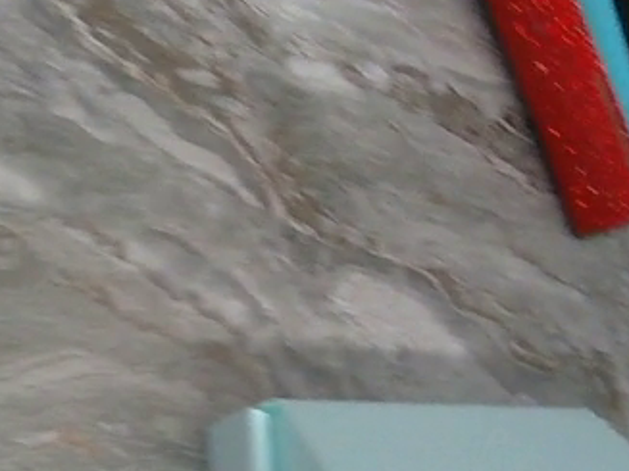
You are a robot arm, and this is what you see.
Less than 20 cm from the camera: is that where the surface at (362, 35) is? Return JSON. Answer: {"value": false}
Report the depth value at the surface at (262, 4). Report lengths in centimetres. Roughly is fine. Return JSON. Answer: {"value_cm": 35}
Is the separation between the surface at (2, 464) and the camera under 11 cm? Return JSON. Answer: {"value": false}
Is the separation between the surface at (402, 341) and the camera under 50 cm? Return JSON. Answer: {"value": true}
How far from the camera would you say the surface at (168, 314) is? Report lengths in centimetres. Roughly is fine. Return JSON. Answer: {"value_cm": 26}
